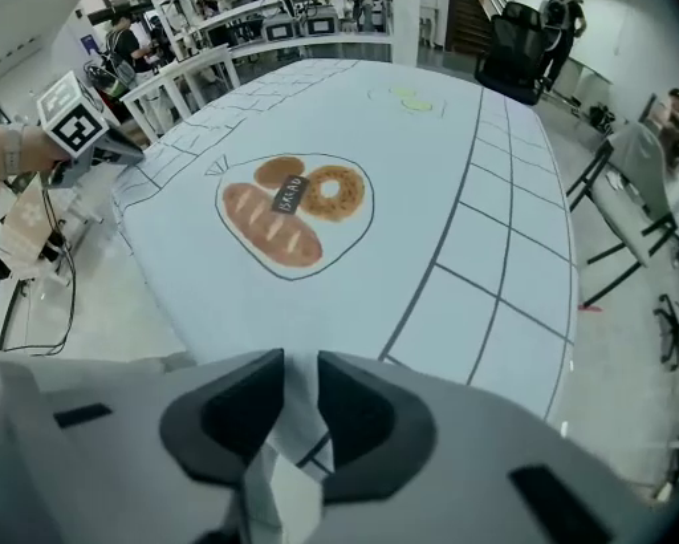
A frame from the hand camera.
Depth estimate for the surface at (220, 215), please. (in cm) Answer: About 14.7 cm
How far into the scene is the surface at (460, 203), counting from the camera (cm)? Answer: About 14.8 cm
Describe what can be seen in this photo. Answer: A gripper's jaws point over a white surface with dark grid lines and a flat picture of baked goods labelled as bread. At the left, a hand is near a device carrying a block with black and white square markers. Chairs, white racks and people are in the background of the room.
At what distance from the camera does the surface at (284, 284) appear (cm)? Answer: About 12.2 cm
How far from the camera would you say the bread drawing near (288, 216) is (cm)? Answer: About 14.5 cm
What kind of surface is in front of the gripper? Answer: A white surface with dark drawn lines
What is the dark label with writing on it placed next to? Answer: Pictures of a loaf and a ring-shaped bread
